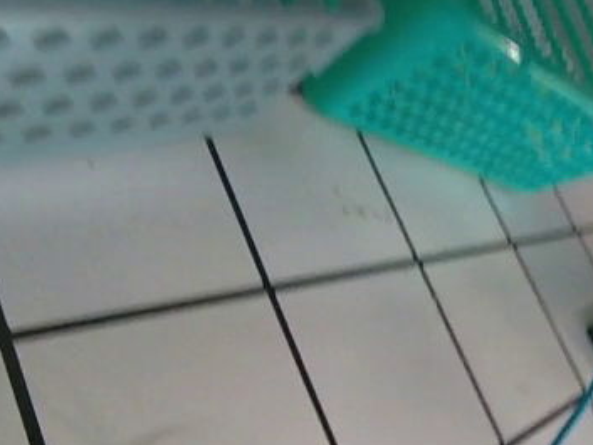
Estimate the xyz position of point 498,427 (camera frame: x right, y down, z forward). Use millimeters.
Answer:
(97, 99, 306)

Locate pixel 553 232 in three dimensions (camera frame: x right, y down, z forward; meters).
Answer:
(0.178, 0.007, 0.445)

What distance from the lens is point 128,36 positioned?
0.581ft

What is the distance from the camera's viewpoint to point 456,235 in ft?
1.198

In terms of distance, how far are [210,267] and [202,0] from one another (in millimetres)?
122

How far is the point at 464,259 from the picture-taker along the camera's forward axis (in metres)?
0.359

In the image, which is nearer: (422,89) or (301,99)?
(422,89)

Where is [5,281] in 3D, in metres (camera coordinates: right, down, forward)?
(-0.085, 0.018, 0.203)

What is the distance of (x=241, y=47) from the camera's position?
21.5 cm

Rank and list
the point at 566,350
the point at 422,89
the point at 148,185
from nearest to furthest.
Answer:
the point at 148,185, the point at 422,89, the point at 566,350

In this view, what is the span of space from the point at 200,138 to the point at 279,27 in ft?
0.268

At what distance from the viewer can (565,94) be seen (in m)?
0.279

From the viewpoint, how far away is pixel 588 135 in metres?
0.343

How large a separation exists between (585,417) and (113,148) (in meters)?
0.289

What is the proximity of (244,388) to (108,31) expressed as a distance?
125 millimetres

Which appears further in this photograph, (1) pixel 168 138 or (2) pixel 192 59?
(1) pixel 168 138

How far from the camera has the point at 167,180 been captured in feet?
0.851

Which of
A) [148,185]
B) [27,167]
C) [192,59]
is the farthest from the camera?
[148,185]

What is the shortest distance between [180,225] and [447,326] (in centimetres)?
14.6

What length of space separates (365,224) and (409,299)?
0.138 feet

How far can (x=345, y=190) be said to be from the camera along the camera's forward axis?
0.324 meters

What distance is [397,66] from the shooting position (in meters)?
0.288

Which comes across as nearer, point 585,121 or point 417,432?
point 417,432
